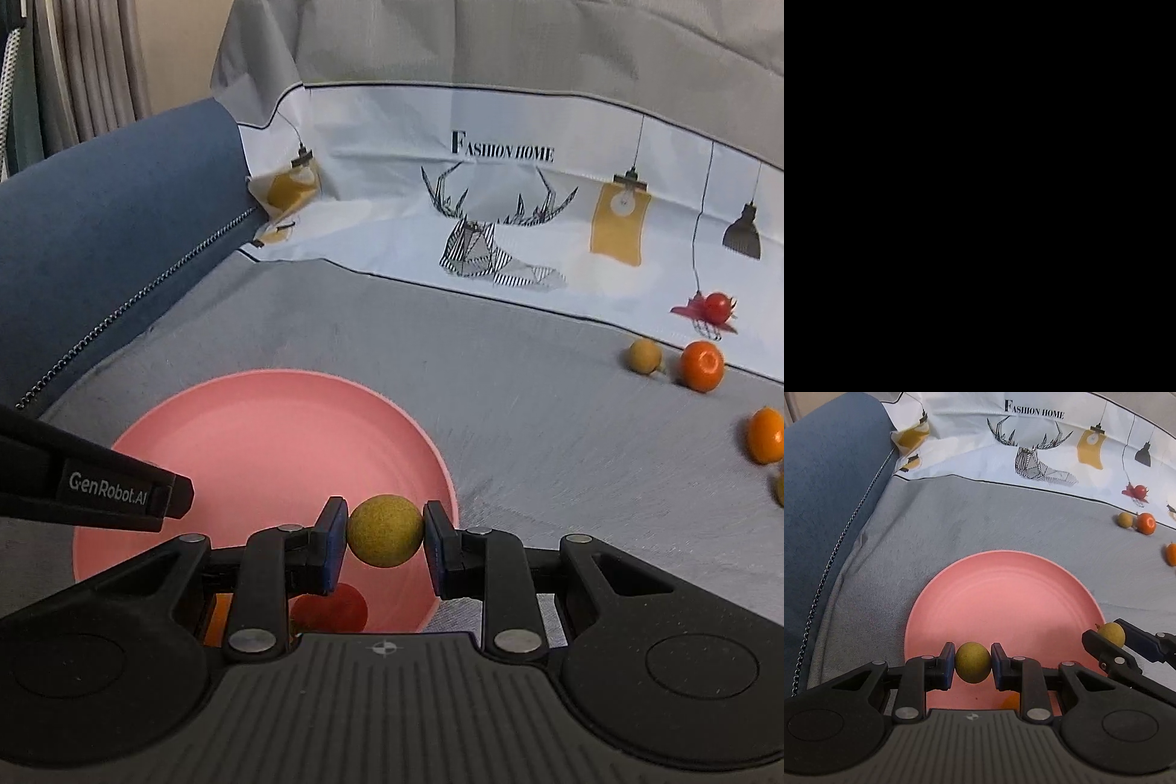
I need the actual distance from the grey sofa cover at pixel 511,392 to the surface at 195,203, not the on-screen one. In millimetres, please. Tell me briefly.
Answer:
343mm
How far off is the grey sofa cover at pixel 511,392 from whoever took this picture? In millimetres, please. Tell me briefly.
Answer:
Estimated at 303mm.
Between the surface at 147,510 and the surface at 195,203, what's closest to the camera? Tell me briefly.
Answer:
the surface at 147,510
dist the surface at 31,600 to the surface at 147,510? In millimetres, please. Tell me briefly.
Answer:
About 174mm.
